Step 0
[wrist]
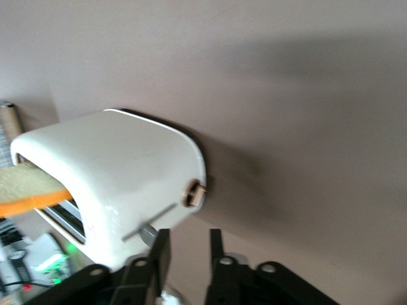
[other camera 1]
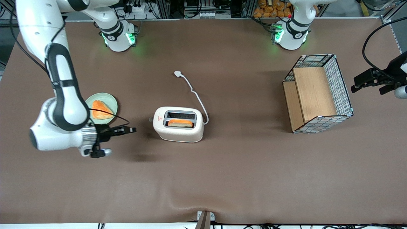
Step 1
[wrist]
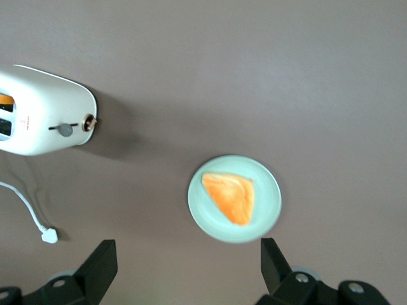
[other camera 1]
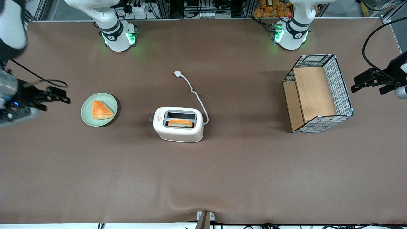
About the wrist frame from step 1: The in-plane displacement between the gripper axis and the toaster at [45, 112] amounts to 0.256 m to the left and 0.088 m up.
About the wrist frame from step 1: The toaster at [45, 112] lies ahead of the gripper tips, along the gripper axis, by 0.256 m.
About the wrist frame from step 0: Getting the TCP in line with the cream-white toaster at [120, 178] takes 0.076 m to the left and 0.016 m up.
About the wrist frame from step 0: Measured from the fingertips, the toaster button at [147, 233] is 0.114 m away.
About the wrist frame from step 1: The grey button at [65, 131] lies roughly 0.374 m from the fingertips.
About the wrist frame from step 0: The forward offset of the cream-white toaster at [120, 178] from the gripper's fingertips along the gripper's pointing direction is 0.092 m.
